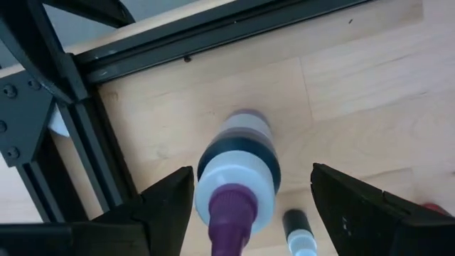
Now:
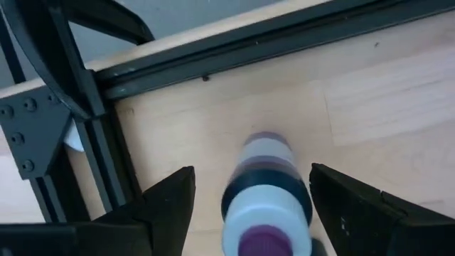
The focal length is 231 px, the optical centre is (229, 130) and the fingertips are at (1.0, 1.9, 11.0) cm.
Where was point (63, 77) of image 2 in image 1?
[42, 62]
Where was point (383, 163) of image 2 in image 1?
[359, 136]
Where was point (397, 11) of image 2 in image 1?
out of view
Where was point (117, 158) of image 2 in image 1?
[104, 142]
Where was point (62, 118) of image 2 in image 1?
[44, 103]
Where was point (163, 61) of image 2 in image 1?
[142, 43]
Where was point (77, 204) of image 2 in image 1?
[66, 189]
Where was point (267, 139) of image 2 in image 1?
[245, 115]
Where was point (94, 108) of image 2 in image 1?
[76, 92]
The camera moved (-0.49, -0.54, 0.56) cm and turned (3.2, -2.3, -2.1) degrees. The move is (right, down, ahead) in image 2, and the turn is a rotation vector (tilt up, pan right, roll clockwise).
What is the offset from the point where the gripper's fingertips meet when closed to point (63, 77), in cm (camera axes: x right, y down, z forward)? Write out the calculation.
In image 1: (42, 62)
Lens distortion: small
With the camera's turn undone = (42, 62) rotated by (-3.2, 2.3, 2.1) degrees = (62, 71)
Parallax in y = 71 - 77 = -6 px, too small to triangulate
Depth ≈ 13.1 cm
Right of the camera = (x - centre x) * depth / focal length = (63 - 229) * 13.1 / 231 = -9.4 cm
Down from the camera = (y - centre y) * depth / focal length = (77 - 130) * 13.1 / 231 = -3.0 cm
Offset = (right, down, depth) - fingertips = (-9.4, -3.0, 13.1) - (1.0, 1.9, 11.0) = (-10.4, -4.9, 2.1) cm
Between the fingers? no
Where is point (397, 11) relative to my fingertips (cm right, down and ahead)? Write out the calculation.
In image 1: out of view, so can't triangulate
Depth ≈ 12.0 cm
Right of the camera = (x - centre x) * depth / focal length = (397 - 229) * 12.0 / 231 = 8.7 cm
Down from the camera = (y - centre y) * depth / focal length = (11 - 130) * 12.0 / 231 = -6.2 cm
Offset = (right, down, depth) - fingertips = (8.7, -6.2, 12.0) - (1.0, 1.9, 11.0) = (7.7, -8.1, 1.0) cm
Between the fingers? no
